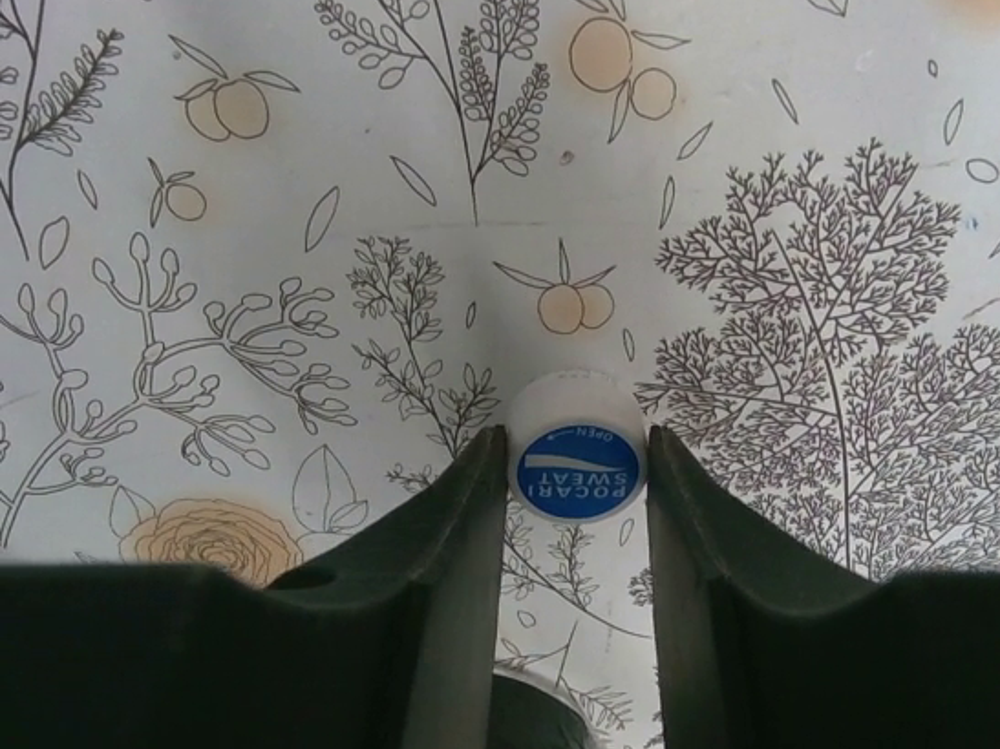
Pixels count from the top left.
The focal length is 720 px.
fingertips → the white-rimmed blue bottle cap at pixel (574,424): 0.018 meters
